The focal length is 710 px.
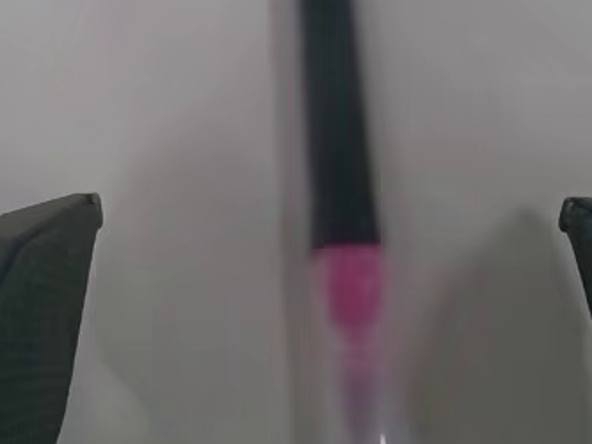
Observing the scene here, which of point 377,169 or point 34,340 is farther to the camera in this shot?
point 377,169

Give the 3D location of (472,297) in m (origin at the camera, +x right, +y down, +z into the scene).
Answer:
(0.026, 0.011, 0.106)

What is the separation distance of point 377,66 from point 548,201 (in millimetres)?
34

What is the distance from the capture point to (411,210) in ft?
0.36

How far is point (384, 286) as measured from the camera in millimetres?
106

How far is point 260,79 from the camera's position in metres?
0.11

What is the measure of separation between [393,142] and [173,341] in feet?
0.15

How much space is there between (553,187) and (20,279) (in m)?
0.08

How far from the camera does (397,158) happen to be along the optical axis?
11.1 cm

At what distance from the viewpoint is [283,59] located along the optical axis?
0.12 meters

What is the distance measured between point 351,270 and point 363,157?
0.02 meters

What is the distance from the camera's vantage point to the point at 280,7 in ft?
0.38

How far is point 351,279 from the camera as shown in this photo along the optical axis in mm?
106

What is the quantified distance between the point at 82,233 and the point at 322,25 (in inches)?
2.01

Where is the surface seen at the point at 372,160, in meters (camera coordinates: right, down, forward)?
(0.012, -0.010, 0.110)

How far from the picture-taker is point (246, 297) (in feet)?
0.35

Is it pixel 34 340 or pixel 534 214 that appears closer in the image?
pixel 34 340

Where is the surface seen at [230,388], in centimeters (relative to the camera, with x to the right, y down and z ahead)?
(-1.0, 2.4, 10.3)

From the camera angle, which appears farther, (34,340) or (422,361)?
(422,361)

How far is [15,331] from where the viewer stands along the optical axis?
7.1 cm

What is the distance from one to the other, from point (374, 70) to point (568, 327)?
0.162 feet
